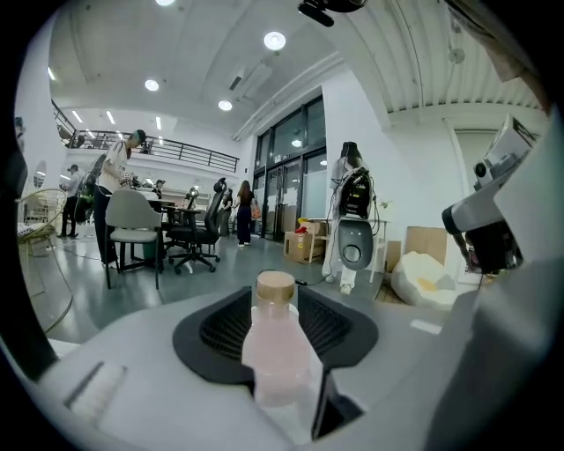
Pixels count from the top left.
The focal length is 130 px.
Query: What's the distance from my viewpoint to point (270, 246)?
A) 0.35 meters
B) 1.59 meters
C) 0.75 meters
D) 3.39 meters
Result: D) 3.39 meters
Query: quick check: point (274, 159) or point (402, 197) closer to cam?
A) point (274, 159)
B) point (402, 197)
Result: B) point (402, 197)
Query: Find the distance between point (232, 151) and point (392, 190).
A) 6.24 meters
B) 9.03 meters
Result: A) 6.24 meters
Query: Which has the larger depth value, point (232, 151) or point (392, 190)?
A) point (392, 190)
B) point (232, 151)
Result: B) point (232, 151)
Query: distance from camera to point (204, 120)?
A) 4.39 meters
B) 2.97 meters
C) 2.01 meters
Result: A) 4.39 meters
